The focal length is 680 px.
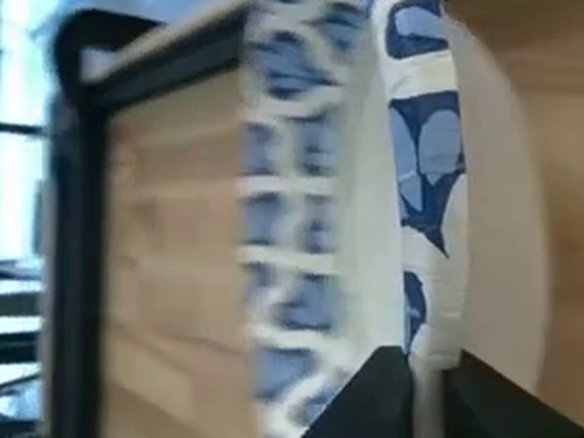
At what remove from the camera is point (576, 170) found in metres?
0.17

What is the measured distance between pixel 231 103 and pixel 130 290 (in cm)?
17.3

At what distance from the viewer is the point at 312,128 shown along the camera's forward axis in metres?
0.23

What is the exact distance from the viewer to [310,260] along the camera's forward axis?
0.22 metres

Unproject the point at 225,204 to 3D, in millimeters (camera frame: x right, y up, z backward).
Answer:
(-32, 7, -340)

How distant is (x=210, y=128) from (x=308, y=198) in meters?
0.14

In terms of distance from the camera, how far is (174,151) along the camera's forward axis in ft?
1.29

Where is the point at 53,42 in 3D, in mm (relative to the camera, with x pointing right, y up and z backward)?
(-155, 114, -476)

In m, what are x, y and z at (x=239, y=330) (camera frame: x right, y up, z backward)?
(-0.024, -0.053, -0.328)

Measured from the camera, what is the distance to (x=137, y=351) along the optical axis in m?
0.44

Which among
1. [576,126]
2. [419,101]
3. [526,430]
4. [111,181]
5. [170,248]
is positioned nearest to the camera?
[526,430]

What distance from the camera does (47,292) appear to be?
529 millimetres

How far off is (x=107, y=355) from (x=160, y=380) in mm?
93

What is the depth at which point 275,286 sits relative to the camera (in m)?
0.22

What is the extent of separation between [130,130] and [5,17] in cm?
332.4

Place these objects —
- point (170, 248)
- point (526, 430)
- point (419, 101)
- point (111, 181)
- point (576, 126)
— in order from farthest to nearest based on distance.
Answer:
point (111, 181) > point (170, 248) > point (576, 126) > point (419, 101) > point (526, 430)

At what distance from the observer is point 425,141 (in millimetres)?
93

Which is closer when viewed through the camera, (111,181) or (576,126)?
(576,126)

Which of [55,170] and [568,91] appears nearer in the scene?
[568,91]

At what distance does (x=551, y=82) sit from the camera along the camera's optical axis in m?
0.18

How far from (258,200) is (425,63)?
0.445 ft

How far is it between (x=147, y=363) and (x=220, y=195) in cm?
14.2

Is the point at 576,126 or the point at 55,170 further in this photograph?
the point at 55,170
